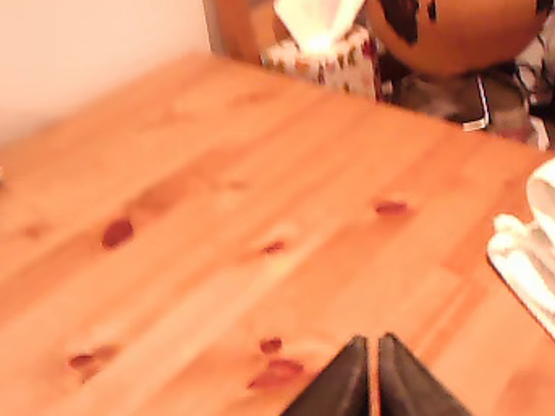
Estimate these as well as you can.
[request] Give me the depth of the spot at 63,209.
[reply] around 67.1 cm
[request] Give me the depth of the spot at 88,301.
[reply] around 56.4 cm
[request] Give me the depth of the spot at 15,272.
[reply] around 60.3 cm
[request] Give me the depth of the spot at 379,133.
[reply] around 73.3 cm
[request] Give me the depth of the spot at 114,384.
[reply] around 49.5 cm
[request] Give me the depth of the spot at 482,337.
[reply] around 49.3 cm
